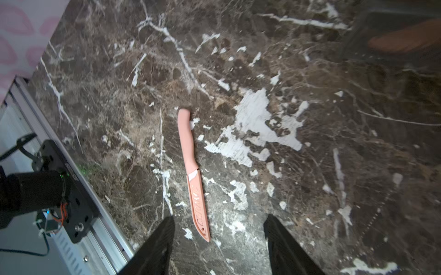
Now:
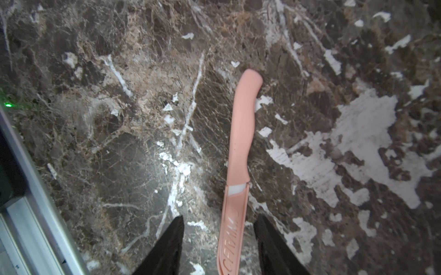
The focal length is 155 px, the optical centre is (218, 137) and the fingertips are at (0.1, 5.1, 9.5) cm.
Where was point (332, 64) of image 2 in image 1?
[224, 86]
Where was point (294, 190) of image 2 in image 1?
[225, 165]
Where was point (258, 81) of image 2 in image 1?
[186, 113]
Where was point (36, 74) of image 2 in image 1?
[92, 152]
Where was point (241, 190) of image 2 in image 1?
[195, 175]
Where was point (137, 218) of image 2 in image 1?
[151, 210]
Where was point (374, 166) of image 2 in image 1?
[266, 133]
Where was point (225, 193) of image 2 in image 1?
[187, 179]
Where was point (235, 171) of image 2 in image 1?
[188, 165]
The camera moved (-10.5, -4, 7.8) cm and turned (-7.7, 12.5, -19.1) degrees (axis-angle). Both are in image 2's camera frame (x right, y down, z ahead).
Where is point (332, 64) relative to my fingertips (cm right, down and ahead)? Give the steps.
Same point in image 1: (224, 86)
Lens distortion: small
Without the rotation = (224, 86) rotated by (7.7, -12.5, 19.1) degrees = (211, 61)
Shift in x = 211 - 332 = -121 px
Pixels from centre = 211 - 218 = -7 px
Depth = (focal length * move right - pixels from centre * move ahead) / shift = (155 * (-10.5) - (-7) * 7.8) / (-121) = (-1627.5 - (-54.6)) / (-121) = -1572.9 / (-121) = 13.0 cm
Right of the camera ~ 9.6 cm
Down from the camera ~ -5.8 cm
From the fingertips = (right, down, depth) - fingertips = (9.6, -5.8, 13.0) - (0.1, 5.1, 9.5) = (9.5, -10.9, 3.5) cm
Would closing now pinch that exact spot? no
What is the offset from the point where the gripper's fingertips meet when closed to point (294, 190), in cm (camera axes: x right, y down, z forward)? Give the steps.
Same point in image 1: (225, 165)
Lens distortion: small
Without the rotation = (225, 165) rotated by (7.7, -12.5, 19.1) degrees = (185, 140)
Shift in x = 185 - 294 = -109 px
Pixels from centre = 185 - 218 = -33 px
Depth = (focal length * move right - pixels from centre * move ahead) / shift = (155 * (-10.5) - (-33) * 7.8) / (-109) = (-1627.5 - (-257.4)) / (-109) = -1370.1 / (-109) = 12.6 cm
Right of the camera ~ 6.2 cm
Down from the camera ~ 4.0 cm
From the fingertips = (right, down, depth) - fingertips = (6.2, 4.0, 12.6) - (0.1, 5.1, 9.5) = (6.1, -1.1, 3.1) cm
Would closing now pinch that exact spot? no
